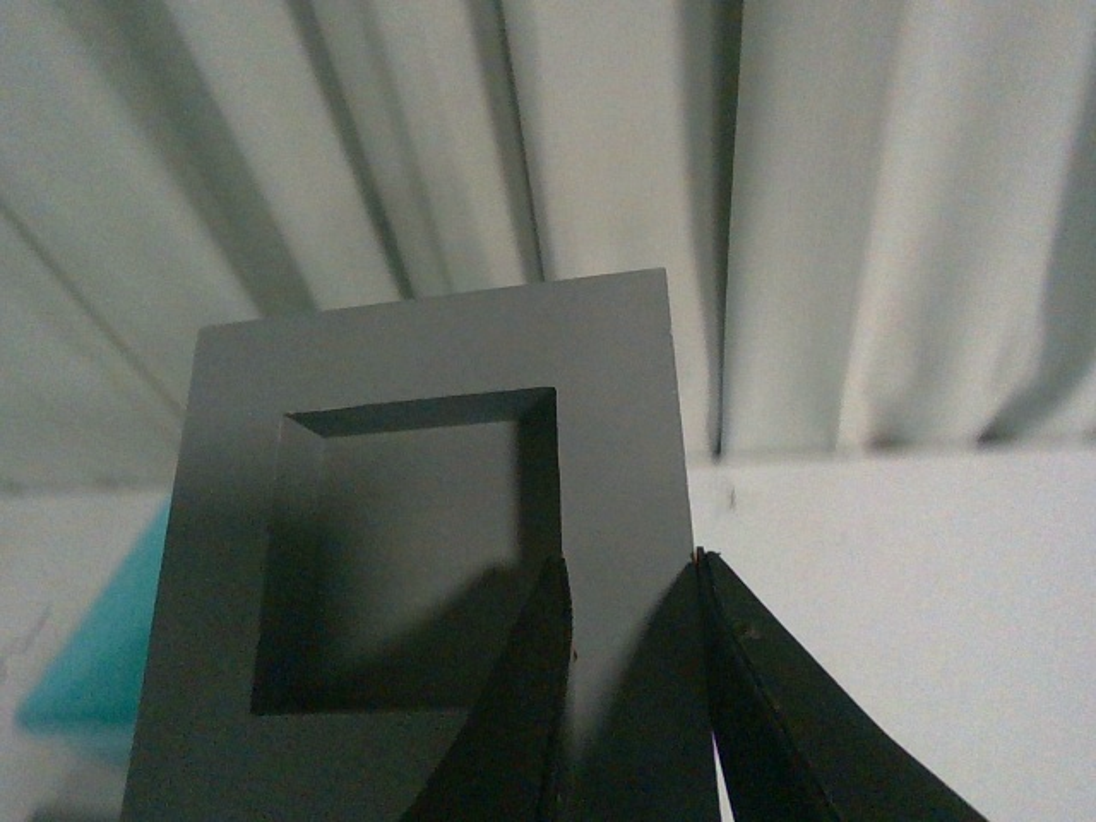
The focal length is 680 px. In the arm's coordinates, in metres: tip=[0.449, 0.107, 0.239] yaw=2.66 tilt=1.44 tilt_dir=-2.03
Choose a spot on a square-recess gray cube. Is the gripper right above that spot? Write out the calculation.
Square-recess gray cube: at (413, 548)
Where the gripper would land: (602, 572)
Gap right in the image ~ -0.032 m
Gap up in the image ~ 0.011 m
Image right, in the arm's axes = (cos(yaw), sin(yaw)) = (cos(2.66), sin(2.66)) = (-0.886, 0.463)
Image up, in the arm's axes = (-sin(yaw), cos(yaw)) = (-0.463, -0.886)
Move = gap right * image right + gap up * image up = -0.032 * (-0.886, 0.463) + 0.011 * (-0.463, -0.886) = (0.023, -0.025) m
New position = tip + move = (0.449, 0.107) + (0.023, -0.025) = (0.472, 0.082) m
Distance to move = sqrt(0.023**2 + (-0.025)**2) = 0.034 m
Lined up (within 0.02 m)? 0.034 >= 0.02, so no
